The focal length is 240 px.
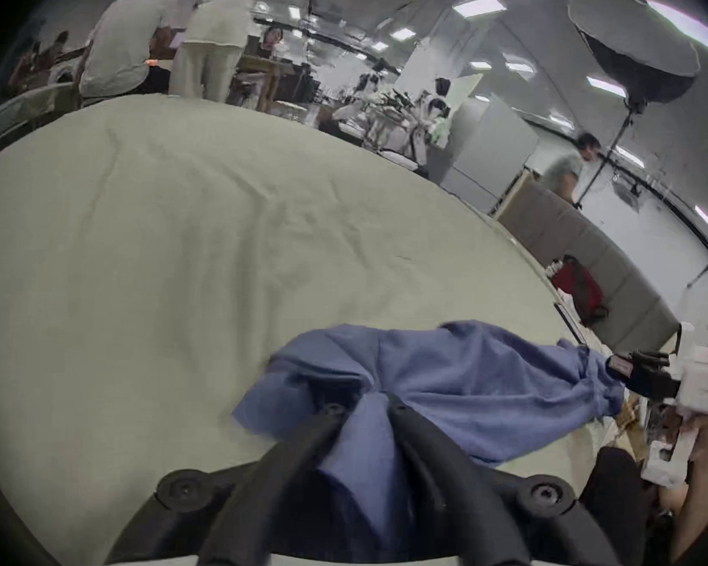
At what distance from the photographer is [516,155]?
2603mm

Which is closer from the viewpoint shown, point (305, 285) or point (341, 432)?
point (341, 432)

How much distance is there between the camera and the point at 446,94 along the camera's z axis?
2248 mm

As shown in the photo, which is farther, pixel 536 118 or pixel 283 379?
pixel 536 118

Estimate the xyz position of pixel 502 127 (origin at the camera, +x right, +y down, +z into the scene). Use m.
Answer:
(1.911, -2.080, 2.372)

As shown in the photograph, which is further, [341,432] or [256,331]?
[256,331]

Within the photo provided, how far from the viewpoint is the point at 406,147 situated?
3060 millimetres

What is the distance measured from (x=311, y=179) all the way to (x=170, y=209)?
0.751 feet

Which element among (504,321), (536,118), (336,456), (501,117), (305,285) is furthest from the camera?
(536,118)

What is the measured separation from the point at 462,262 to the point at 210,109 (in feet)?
2.639

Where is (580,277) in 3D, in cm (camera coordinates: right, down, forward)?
(90.1, -3.1, 69.3)

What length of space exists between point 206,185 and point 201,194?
22 millimetres

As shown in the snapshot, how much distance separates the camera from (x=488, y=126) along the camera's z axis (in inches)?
94.94

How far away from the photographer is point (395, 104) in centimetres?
256.6

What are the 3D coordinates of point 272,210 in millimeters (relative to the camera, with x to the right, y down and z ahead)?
(-87, -76, 242)

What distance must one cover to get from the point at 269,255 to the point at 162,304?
0.303 feet

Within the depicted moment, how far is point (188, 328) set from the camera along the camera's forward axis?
117mm

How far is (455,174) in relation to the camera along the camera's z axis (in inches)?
115.02

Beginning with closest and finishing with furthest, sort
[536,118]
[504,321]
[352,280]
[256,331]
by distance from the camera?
[256,331], [352,280], [504,321], [536,118]

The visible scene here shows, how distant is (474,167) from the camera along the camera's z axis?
282.4cm

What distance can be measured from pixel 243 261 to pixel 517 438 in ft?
0.816

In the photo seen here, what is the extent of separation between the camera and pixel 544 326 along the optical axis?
38.2 cm

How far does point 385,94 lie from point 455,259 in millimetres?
3315
